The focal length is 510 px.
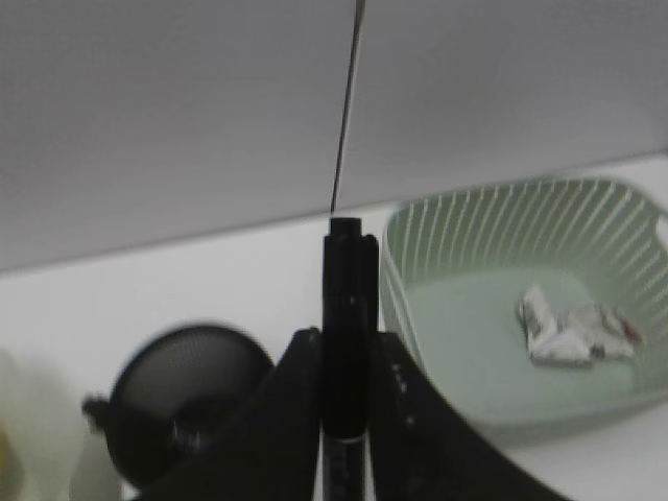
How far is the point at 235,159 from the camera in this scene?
376 mm

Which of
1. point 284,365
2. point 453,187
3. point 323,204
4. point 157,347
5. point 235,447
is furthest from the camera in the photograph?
point 453,187

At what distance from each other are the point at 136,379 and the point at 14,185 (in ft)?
0.545

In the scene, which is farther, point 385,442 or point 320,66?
point 320,66

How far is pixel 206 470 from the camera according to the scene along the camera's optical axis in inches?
2.64

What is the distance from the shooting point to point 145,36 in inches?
11.30

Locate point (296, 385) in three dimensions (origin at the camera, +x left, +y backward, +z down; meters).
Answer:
(0.007, -0.091, 0.027)

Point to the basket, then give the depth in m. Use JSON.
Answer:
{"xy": [502, 240], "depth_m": 0.417}

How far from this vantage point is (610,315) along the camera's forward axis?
1.240ft

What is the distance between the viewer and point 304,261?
0.426 m

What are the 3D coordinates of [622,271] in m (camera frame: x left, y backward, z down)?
(-0.225, -0.404, 0.031)

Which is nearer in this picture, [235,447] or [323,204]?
[235,447]

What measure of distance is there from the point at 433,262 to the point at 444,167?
98mm

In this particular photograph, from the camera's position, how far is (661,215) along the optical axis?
369 mm

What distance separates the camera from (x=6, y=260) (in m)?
0.380

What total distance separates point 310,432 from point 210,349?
19.7 cm

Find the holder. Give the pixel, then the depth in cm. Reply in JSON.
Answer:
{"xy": [188, 391], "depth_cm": 27.1}

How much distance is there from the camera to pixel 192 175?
1.233ft

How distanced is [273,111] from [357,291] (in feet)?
0.886
